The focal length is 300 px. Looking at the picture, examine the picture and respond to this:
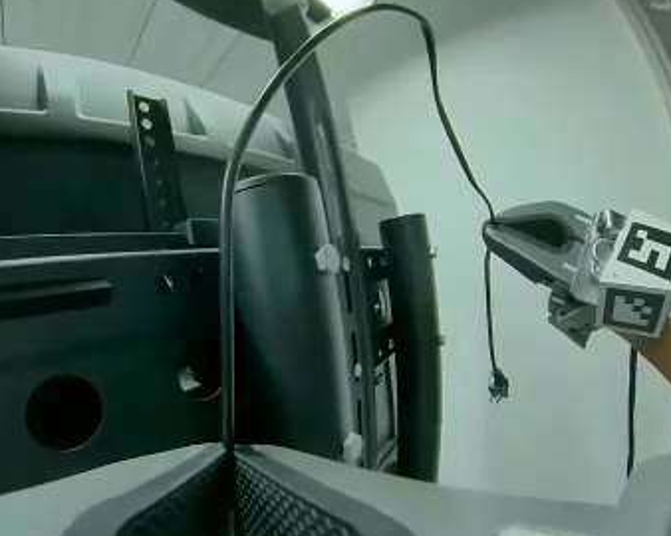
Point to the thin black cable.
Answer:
[227,225]

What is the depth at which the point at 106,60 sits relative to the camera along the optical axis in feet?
3.896

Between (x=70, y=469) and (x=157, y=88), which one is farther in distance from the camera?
(x=157, y=88)

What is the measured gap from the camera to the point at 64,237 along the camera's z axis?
0.293 ft

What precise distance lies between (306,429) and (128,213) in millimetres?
193

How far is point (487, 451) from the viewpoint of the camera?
1.318 meters

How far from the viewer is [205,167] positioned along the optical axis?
25.9 cm

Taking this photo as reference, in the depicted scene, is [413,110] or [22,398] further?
[413,110]

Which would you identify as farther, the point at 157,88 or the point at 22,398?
the point at 157,88

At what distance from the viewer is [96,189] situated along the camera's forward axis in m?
0.166

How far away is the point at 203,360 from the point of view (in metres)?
0.130

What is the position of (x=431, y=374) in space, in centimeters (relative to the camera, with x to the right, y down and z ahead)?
(10.5, 10.8, 31.8)

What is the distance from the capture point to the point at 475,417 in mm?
1365

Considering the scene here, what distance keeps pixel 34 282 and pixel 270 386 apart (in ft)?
0.344

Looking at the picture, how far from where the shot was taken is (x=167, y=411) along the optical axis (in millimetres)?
106

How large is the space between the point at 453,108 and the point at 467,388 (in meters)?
1.246

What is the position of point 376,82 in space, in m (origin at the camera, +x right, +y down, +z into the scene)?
(0.263, -0.971, 1.555)

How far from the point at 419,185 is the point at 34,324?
5.153ft
